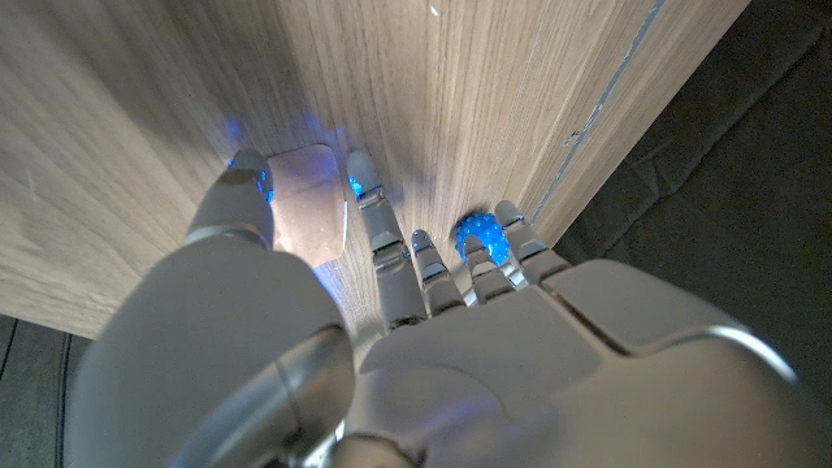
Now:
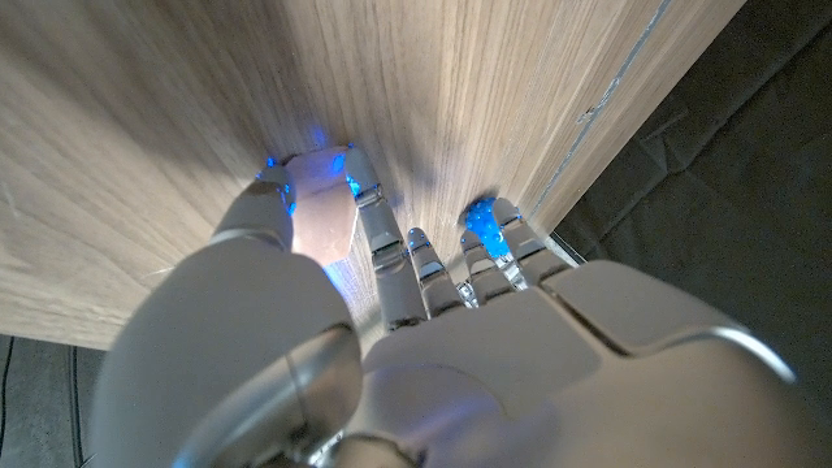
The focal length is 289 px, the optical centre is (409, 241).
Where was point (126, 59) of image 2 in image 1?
[144, 66]
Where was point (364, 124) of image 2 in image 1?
[355, 134]
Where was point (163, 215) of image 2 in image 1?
[165, 208]
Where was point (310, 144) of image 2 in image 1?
[304, 151]
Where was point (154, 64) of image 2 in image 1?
[167, 72]
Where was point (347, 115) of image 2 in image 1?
[339, 125]
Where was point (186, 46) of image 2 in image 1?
[196, 57]
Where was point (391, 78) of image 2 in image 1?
[380, 94]
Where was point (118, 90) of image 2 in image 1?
[135, 92]
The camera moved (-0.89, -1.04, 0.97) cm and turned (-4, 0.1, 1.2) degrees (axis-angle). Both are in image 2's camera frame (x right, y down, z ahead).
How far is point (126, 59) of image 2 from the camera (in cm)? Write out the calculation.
Same point in image 1: (144, 66)
Lens distortion: small, but non-square pixels can throw off triangulation
Depth by eye ≈ 8.1 cm
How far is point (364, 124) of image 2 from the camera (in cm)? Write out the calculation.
Same point in image 1: (355, 134)
Lens distortion: small, but non-square pixels can throw off triangulation
Depth by eye ≈ 14.8 cm
